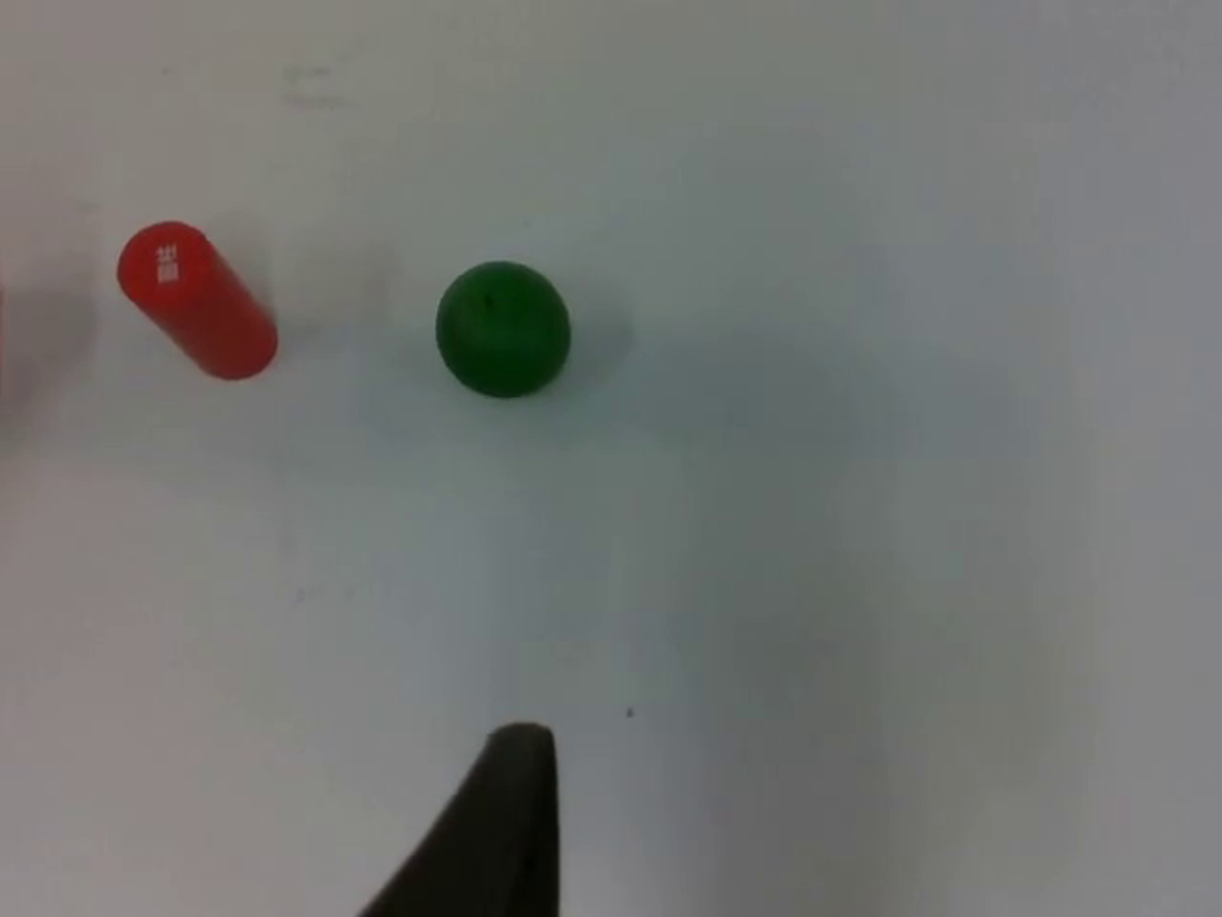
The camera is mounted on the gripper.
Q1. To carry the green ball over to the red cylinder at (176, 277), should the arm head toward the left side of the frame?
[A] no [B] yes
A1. B

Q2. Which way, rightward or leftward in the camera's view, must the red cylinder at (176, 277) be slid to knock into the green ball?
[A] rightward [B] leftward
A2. A

